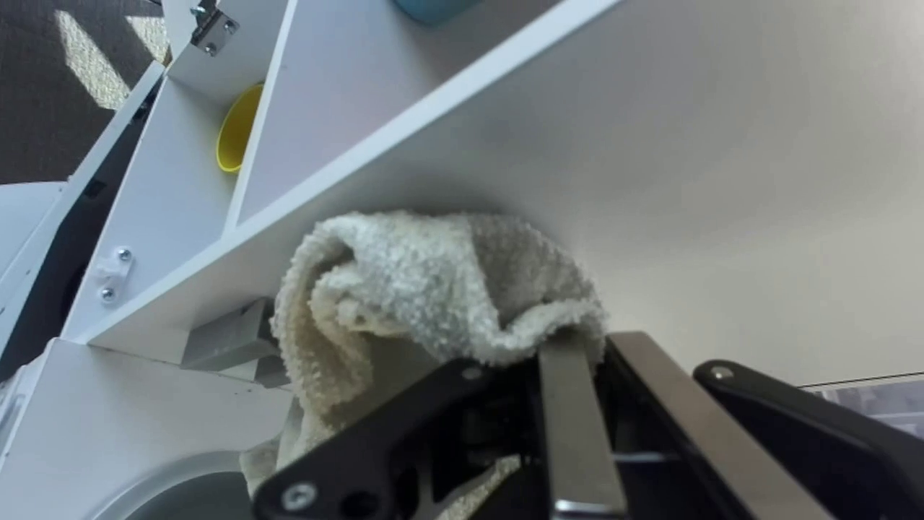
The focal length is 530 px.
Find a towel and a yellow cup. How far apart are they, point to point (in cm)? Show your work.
Towel: at (457, 286), depth ≈ 11.9 cm
Yellow cup: at (239, 120), depth ≈ 43.0 cm
Gap in the image plane ≈ 21.8 cm
Depth gap = 43.0 - 11.9 = 31.1 cm
Straight-line distance = √(gap in the image plane² + depth gap²) = √(21.8² + 31.1²) = 38.0 cm
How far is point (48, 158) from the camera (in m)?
1.241
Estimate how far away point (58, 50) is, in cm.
131.2
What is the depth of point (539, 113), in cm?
10.4
